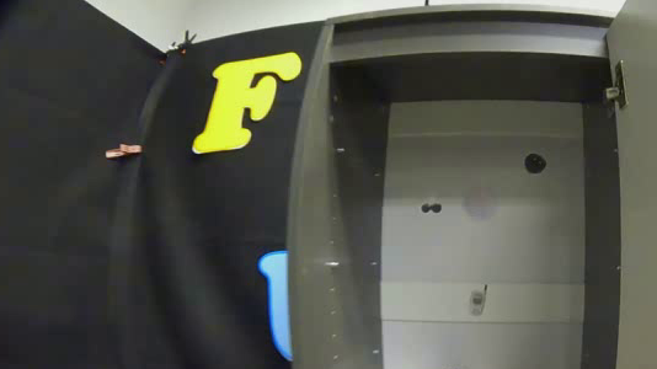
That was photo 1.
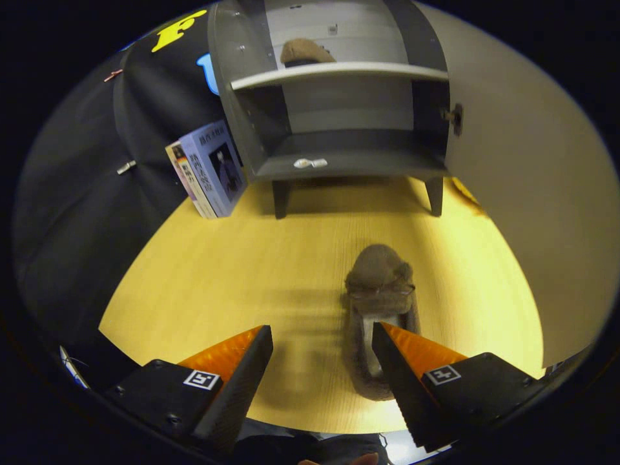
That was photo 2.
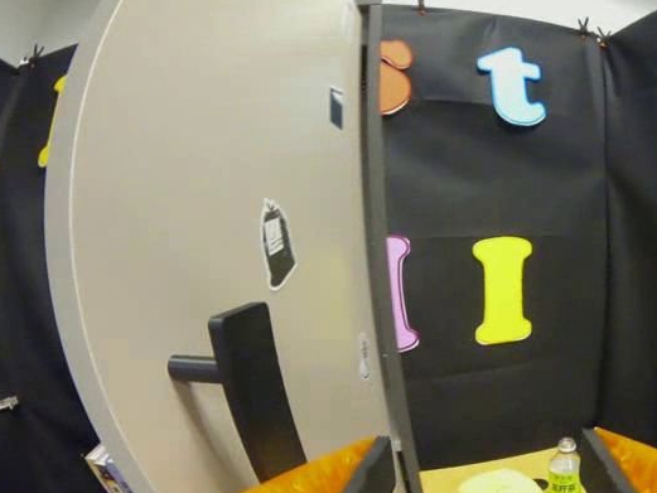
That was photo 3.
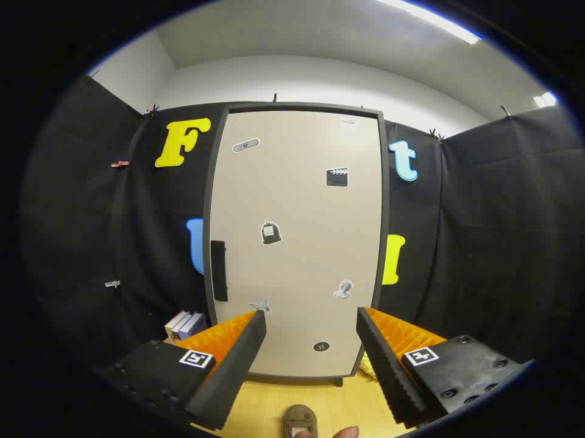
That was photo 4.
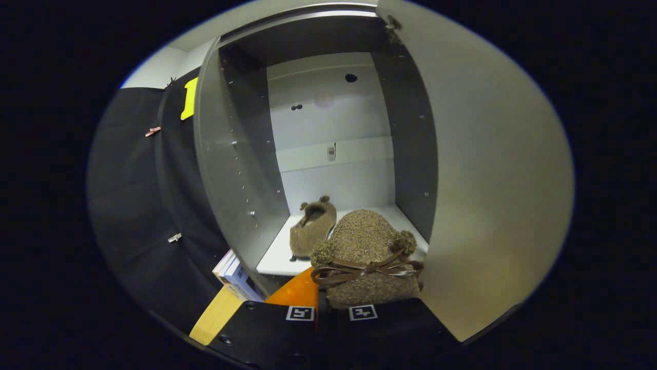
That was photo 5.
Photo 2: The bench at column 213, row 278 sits 0.355 m from the camera.
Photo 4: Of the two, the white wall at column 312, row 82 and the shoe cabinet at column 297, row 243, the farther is the white wall.
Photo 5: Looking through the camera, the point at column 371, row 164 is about 0.481 m away.
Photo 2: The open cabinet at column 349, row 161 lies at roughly 0.346 m from the camera.
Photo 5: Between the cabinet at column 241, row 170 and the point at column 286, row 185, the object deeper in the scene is the point at column 286, row 185.
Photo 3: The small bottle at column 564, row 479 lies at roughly 0.473 m from the camera.
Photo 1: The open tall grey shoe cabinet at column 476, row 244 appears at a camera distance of 0.630 m.
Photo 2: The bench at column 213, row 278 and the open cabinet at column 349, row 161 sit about 0.341 m from each other.
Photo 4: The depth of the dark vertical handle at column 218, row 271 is 0.368 m.
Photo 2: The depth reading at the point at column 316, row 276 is 0.311 m.
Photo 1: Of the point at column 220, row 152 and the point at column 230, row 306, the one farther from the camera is the point at column 220, row 152.
